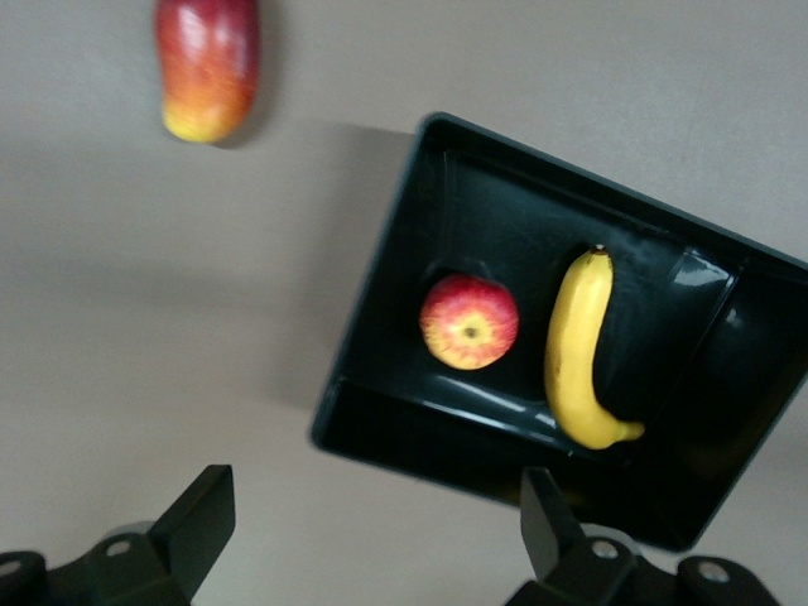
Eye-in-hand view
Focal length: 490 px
The apple at 470,314 appears at a camera distance of 35.9 cm.
The banana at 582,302 sits 27.9 cm from the gripper's fingertips.
You point straight at the apple at 470,314 after moving 5.5 cm to the right and 4.0 cm up.
